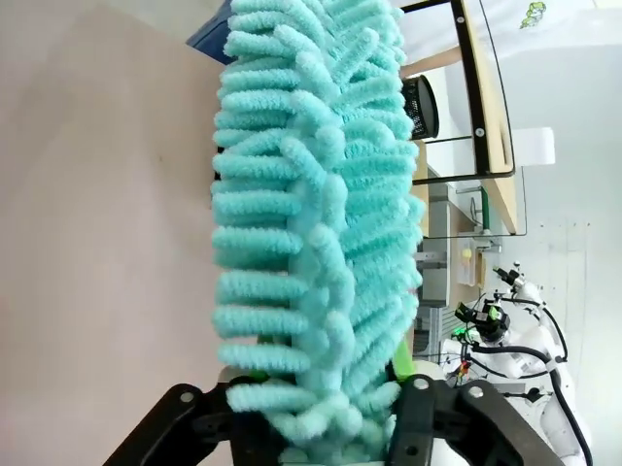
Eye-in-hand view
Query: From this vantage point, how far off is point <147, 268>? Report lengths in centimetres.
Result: 37.5
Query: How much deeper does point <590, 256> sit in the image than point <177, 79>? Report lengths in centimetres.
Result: 236.0
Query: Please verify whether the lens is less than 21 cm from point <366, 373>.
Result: yep
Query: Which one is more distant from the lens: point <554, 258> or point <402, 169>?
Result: point <554, 258>
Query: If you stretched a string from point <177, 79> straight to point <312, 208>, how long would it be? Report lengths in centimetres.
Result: 41.3
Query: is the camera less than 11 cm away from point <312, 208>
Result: yep
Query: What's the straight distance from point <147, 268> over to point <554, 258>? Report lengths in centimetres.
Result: 378.1
